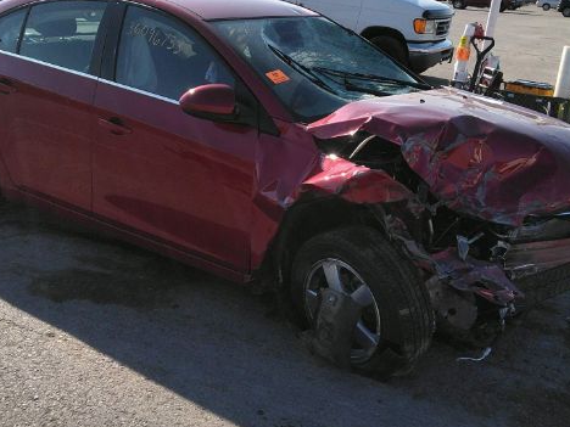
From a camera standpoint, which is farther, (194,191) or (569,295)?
(569,295)

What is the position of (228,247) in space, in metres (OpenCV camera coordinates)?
(-0.29, 0.17, 3.67)

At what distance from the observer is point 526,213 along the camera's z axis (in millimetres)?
3172

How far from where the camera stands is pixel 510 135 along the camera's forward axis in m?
3.37

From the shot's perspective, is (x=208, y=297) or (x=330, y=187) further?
(x=208, y=297)

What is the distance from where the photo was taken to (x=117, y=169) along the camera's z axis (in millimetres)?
4004

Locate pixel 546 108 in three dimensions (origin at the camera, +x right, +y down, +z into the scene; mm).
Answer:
(2105, -846, 5702)

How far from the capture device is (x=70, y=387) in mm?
3254

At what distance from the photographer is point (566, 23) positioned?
1448 inches

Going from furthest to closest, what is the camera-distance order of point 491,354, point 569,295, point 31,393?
point 569,295, point 491,354, point 31,393

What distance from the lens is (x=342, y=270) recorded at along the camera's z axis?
340cm

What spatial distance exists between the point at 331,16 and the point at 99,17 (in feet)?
25.4

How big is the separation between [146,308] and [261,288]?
704 mm

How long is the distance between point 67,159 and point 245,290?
1.32m

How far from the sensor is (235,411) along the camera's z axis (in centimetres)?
317

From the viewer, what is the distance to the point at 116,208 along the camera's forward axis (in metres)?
4.07

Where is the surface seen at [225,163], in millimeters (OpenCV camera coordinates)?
(-296, -252, 3560)

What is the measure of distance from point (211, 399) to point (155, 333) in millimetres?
629

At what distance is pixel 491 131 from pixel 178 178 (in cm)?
160

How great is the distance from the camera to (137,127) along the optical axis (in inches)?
152

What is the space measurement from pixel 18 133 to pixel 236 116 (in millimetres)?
1715

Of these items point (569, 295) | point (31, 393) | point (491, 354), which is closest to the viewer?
point (31, 393)

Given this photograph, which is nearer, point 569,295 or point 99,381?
point 99,381
